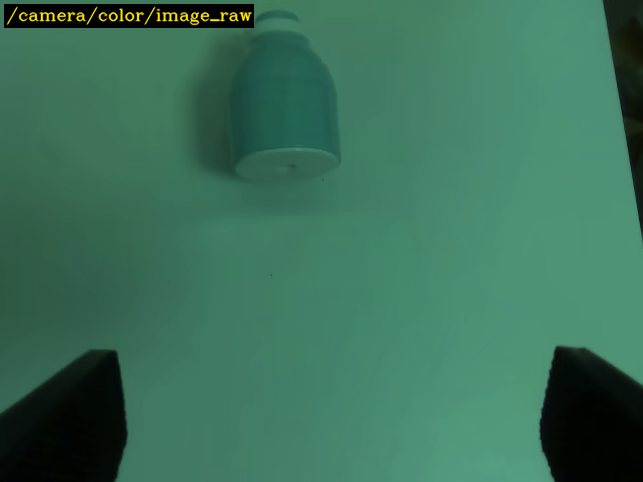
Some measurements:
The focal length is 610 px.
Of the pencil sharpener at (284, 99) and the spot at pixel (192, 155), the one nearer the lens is the pencil sharpener at (284, 99).
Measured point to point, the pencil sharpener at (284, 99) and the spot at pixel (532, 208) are 20 cm apart.
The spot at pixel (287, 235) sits 39 cm from the camera.
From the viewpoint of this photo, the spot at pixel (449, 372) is 39 cm away.
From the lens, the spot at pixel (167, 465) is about 36 cm away.
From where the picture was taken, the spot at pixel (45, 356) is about 36 cm away.
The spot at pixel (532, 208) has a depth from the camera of 42 cm.
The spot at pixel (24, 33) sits 40 cm from the camera.
